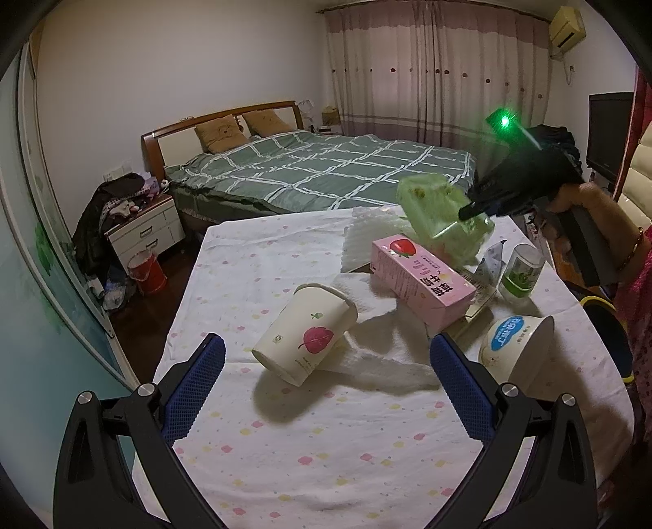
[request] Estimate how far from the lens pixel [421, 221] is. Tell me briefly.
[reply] Maybe 0.281 meters.
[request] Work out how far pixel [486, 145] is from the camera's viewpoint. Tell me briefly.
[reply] 2.144 meters from the camera.
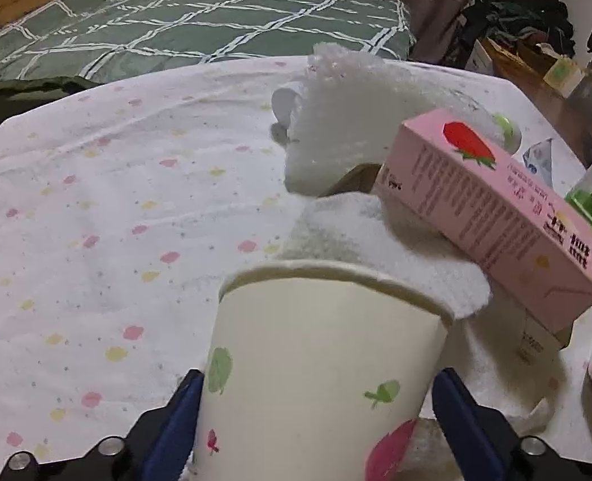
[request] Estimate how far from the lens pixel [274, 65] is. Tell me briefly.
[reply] Maybe 0.283 meters.
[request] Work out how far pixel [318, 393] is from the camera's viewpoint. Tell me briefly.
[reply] 0.075 meters from the camera.
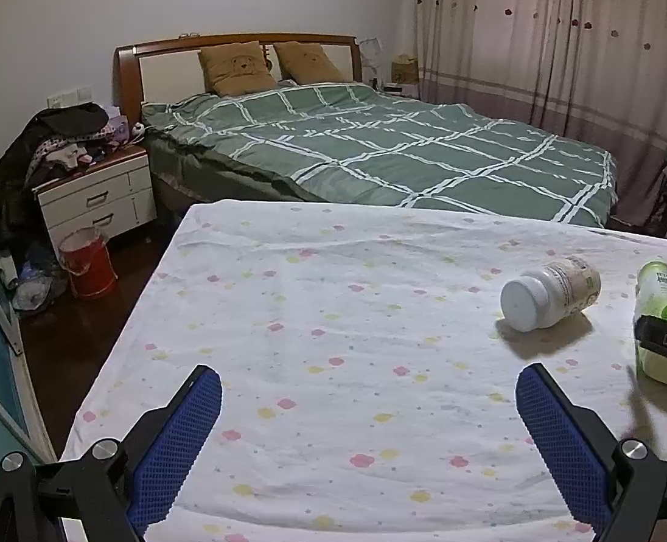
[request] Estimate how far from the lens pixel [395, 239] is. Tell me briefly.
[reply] Maybe 0.333 meters.
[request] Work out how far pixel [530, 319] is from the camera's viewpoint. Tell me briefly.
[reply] 0.233 meters from the camera.
